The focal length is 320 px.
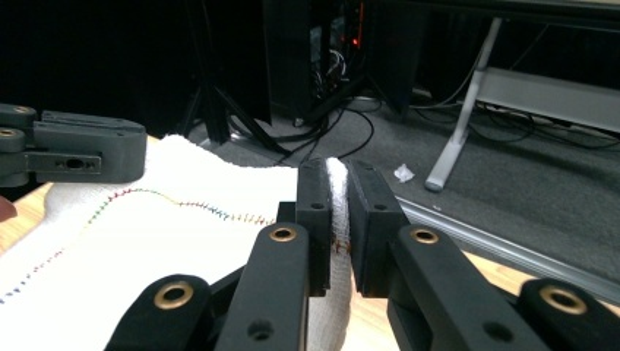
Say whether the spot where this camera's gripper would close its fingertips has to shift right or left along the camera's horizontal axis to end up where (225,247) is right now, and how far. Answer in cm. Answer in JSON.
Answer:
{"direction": "left", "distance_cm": 3.9}

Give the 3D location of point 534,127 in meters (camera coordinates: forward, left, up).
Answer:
(1.632, -1.164, 0.244)

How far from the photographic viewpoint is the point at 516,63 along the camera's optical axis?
145.1cm

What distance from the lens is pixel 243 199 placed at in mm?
127

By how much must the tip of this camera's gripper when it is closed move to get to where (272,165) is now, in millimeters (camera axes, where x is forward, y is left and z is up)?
(1349, 177, 49)

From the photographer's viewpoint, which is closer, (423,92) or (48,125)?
(48,125)

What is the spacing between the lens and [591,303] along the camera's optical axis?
0.051m

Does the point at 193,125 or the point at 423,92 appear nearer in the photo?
the point at 193,125

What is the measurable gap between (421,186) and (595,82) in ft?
3.014

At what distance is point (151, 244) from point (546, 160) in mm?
1740

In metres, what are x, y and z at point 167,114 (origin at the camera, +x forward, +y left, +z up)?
(1.323, 0.593, 0.252)

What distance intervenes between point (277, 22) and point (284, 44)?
0.304ft

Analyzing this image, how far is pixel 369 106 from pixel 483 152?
67.3 centimetres

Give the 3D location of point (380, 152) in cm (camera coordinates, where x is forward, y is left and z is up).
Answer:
(152.3, -34.2, 10.7)

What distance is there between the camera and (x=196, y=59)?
129.0cm

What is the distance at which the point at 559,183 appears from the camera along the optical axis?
51.87 inches

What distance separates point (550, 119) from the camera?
164.1 cm

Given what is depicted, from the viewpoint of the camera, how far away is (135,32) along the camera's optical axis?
43.74 inches

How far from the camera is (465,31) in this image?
1.565 metres

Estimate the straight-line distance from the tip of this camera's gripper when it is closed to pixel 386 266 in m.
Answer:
0.040

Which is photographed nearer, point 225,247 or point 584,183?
point 225,247

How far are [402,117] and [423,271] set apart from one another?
4.977 ft

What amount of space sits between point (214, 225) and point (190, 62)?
1385 millimetres

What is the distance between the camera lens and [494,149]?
150.3 cm

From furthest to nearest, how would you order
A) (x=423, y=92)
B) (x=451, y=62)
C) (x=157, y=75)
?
(x=423, y=92)
(x=451, y=62)
(x=157, y=75)

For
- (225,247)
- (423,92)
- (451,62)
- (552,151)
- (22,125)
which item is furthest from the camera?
(423,92)

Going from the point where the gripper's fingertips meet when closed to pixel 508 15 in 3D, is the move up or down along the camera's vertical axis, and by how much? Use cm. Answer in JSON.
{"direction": "up", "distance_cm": 36.7}
